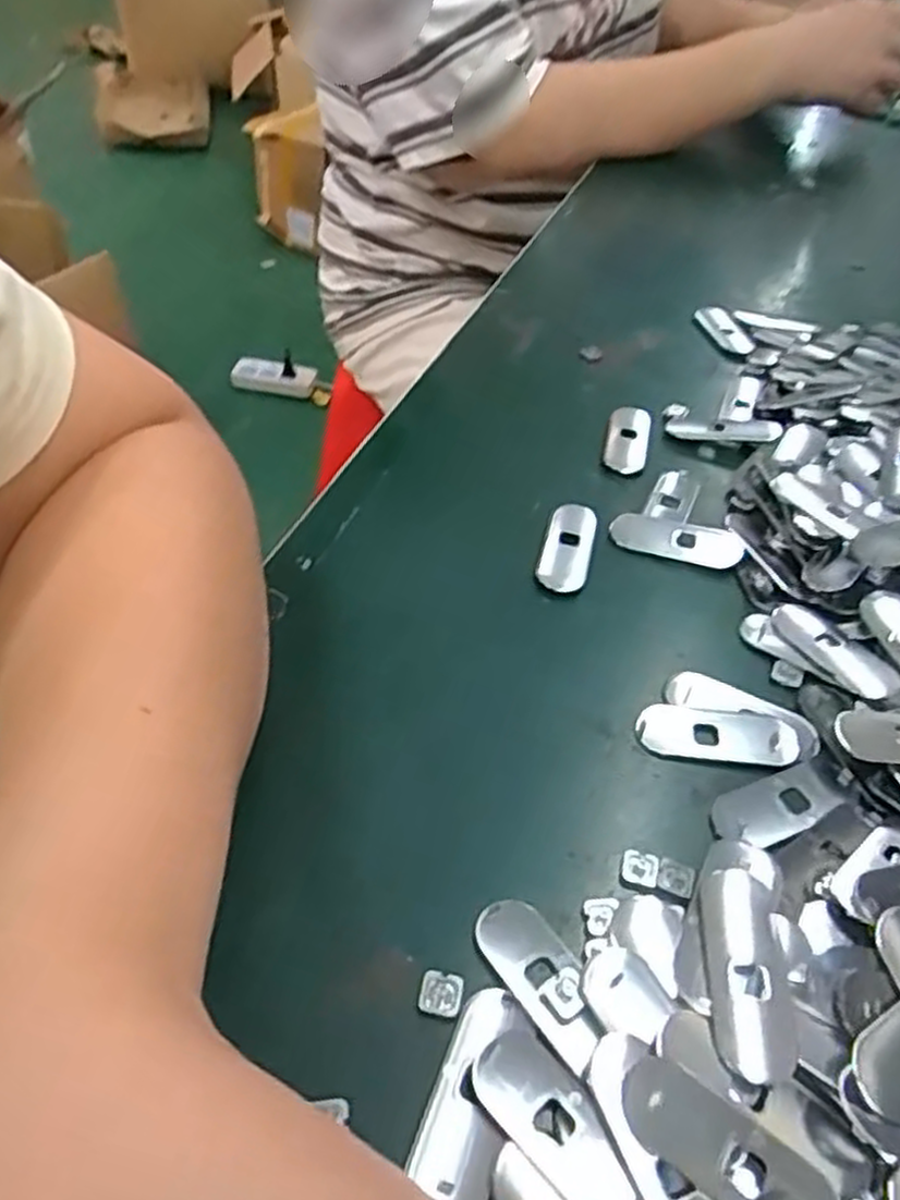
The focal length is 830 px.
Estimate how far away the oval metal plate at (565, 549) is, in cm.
32.7
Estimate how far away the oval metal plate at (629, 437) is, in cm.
37.9
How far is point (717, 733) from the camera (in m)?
0.27
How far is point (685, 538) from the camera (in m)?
0.33
